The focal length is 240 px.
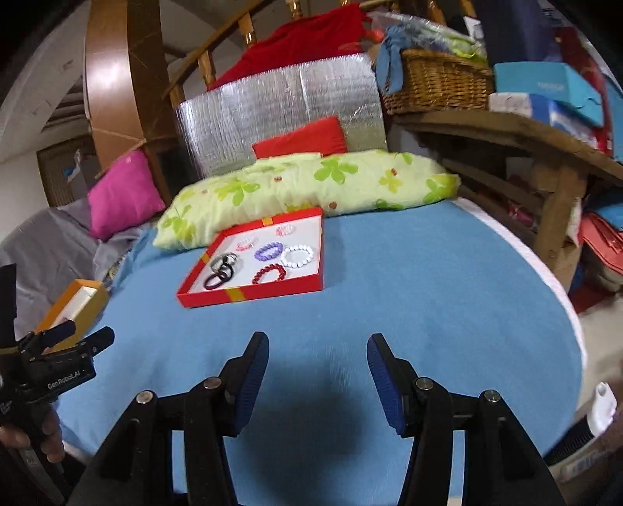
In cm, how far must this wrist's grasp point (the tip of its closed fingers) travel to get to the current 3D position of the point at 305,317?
18.8

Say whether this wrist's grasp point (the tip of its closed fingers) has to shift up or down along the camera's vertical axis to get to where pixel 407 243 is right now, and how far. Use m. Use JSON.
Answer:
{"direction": "up", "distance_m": 0.094}

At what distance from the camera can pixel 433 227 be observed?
444 millimetres

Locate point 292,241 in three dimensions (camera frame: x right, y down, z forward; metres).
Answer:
(-0.047, -0.068, 0.490)

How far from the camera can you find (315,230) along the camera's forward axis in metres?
0.512

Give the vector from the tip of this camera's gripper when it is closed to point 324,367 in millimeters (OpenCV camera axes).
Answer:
(8, 65, 119)

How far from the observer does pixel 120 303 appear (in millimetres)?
476

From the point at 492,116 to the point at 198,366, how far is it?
2.179 feet

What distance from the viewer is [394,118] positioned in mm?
883

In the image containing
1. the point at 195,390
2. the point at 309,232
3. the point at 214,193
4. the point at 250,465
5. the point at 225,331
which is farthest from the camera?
the point at 214,193

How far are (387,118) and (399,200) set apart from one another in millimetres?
684

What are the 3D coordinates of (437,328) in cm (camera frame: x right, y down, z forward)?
(14.4, 6.3, 25.3)

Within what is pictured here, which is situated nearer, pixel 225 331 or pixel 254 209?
pixel 225 331

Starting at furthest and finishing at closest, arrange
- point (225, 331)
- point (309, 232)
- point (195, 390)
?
point (309, 232) → point (225, 331) → point (195, 390)

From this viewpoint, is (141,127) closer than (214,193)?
No

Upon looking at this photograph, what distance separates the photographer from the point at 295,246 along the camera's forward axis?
47.3 centimetres

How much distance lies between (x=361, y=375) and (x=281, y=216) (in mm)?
431

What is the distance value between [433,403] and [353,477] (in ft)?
0.545

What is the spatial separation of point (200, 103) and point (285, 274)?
107.5 cm

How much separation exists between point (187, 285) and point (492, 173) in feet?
3.335

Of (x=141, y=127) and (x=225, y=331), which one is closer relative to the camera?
(x=225, y=331)

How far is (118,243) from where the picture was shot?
690 millimetres

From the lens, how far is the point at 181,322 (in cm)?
36.2

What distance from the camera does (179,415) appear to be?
0.063 metres

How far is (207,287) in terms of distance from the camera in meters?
0.416

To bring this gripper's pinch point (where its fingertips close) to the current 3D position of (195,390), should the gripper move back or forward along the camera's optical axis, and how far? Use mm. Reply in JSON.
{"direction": "back", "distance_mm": 60}

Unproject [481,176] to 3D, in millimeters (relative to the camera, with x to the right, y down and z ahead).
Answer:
(615, -365, 678)
